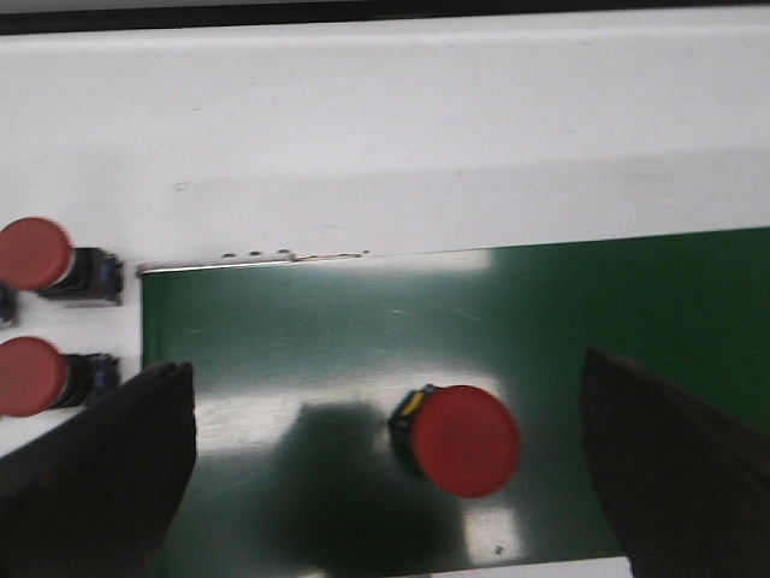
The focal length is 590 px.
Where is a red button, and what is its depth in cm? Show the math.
Position in the image: (466, 438)
Edge pixels: (416, 416), (515, 465)
Size in pixels = sqrt((515 - 416)**2 + (465 - 416)**2) = 110 px
Physical size ~ 3.7 cm
Distance = focal length * physical size / size in pixels = 590 * 3.7 / 110 = 19.8 cm
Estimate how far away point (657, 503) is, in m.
0.083
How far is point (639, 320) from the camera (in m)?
0.296
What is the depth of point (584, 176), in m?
0.388
